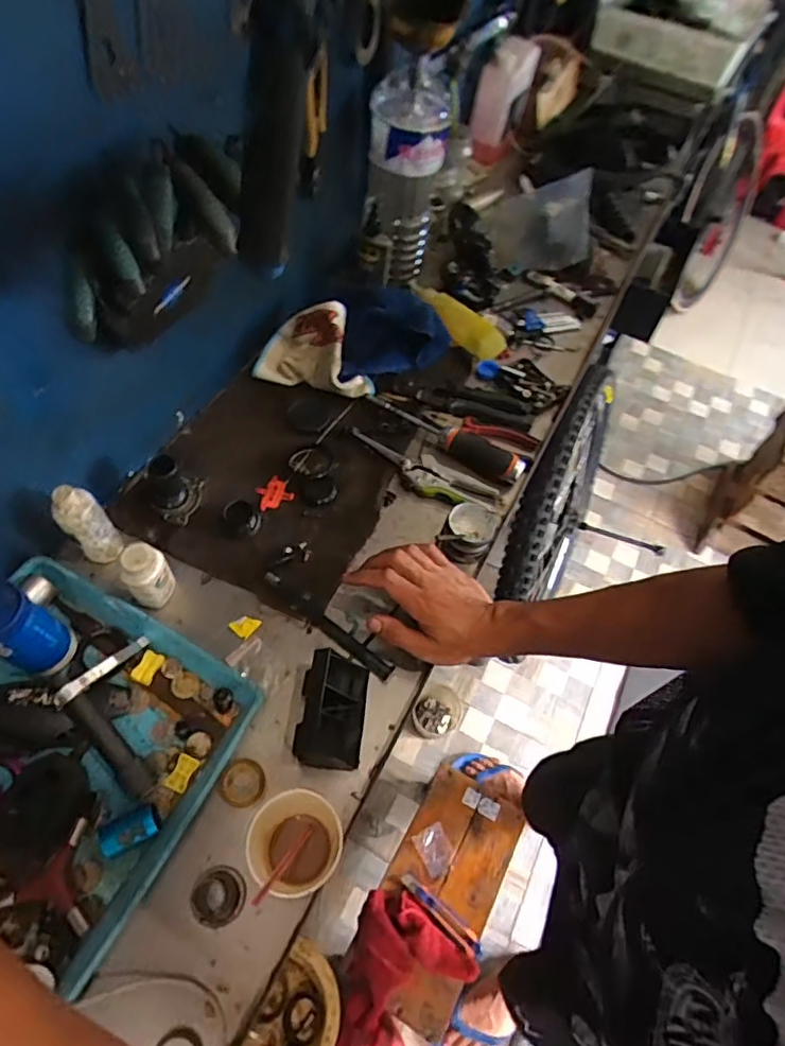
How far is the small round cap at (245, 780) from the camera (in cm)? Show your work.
Edges: (241, 757), (241, 809)
True size parallel to the image plane: about 4.7 cm
Size in the image = 809 - 757 = 52 px
Focal length: about 590 px
Distance from the camera = focal length * true size / size in the image = 590 * 4.7 / 52 = 53.3 cm
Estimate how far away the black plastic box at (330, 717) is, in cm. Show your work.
Edges: (333, 649), (317, 770)
True size parallel to the image plane: about 11.6 cm
Size in the image = sqrt((333 - 317)^2 + (770 - 649)^2) = 122 px
Distance from the camera = focal length * true size / size in the image = 590 * 11.6 / 122 = 56.1 cm
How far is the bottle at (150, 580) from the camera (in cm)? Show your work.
Edges: (146, 543), (146, 608)
True size parallel to the image plane: about 6.6 cm
Size in the image = 608 - 543 = 65 px
Distance from the camera = focal length * true size / size in the image = 590 * 6.6 / 65 = 59.9 cm
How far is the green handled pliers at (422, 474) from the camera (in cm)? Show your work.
Edges: (349, 434), (491, 500)
True size parallel to the image plane: about 19.7 cm
Size in the image = sqrt((491 - 349)^2 + (500 - 434)^2) = 157 px
Distance from the camera = focal length * true size / size in the image = 590 * 19.7 / 157 = 74.0 cm
